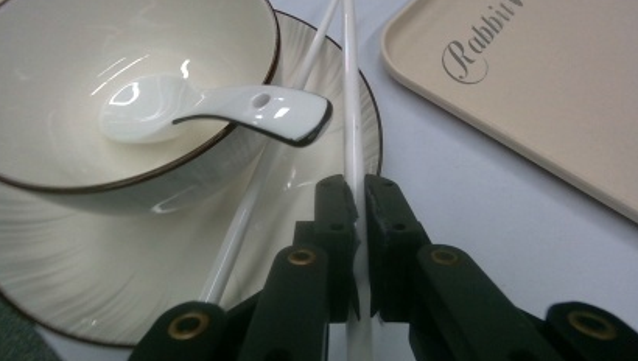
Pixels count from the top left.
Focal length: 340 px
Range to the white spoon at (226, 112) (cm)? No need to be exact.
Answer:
11 cm
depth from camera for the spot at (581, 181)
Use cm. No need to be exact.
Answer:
17 cm
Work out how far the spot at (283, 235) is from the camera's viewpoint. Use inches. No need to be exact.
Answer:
6 in
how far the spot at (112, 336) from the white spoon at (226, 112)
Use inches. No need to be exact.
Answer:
4 in
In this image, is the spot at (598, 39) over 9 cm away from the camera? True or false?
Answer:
True
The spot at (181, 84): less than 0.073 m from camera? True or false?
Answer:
False
